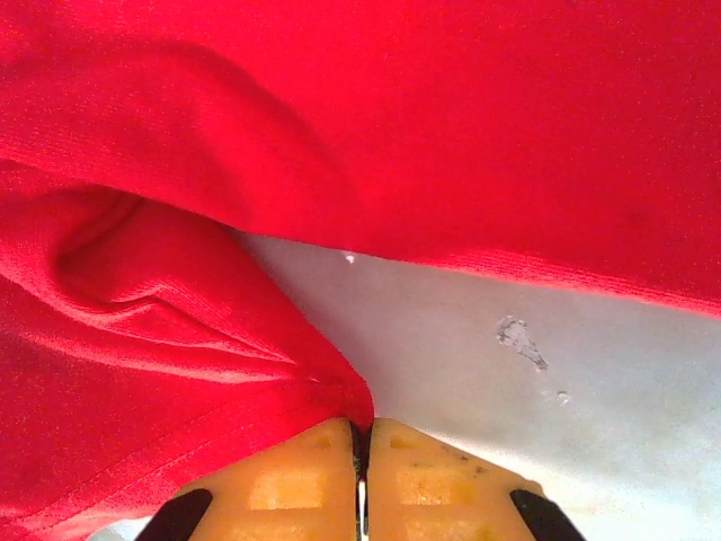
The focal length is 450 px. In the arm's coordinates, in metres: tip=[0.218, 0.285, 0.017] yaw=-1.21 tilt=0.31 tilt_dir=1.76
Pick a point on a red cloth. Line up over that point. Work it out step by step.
Red cloth: pixel (526, 140)
Going straight down, the gripper lands at: (371, 423)
Error right in the picture ~ 0.025 m
Error up in the picture ~ 0.061 m
Picture right, in the arm's axes = (cos(yaw), sin(yaw)) = (cos(-1.21), sin(-1.21)) = (0.353, -0.936)
Picture up, in the arm's axes = (-sin(yaw), cos(yaw)) = (0.936, 0.353)
Move = error right * picture right + error up * picture up = 0.025 * (0.353, -0.936) + 0.061 * (0.936, 0.353) = (0.066, -0.002) m
New position = tip + move = (0.218, 0.285) + (0.066, -0.002) = (0.284, 0.283) m
Length of the move = sqrt(0.066**2 + (-0.002)**2) = 0.066 m
Lined up before moving (within 0.02 m)? 0.066 >= 0.02, so no
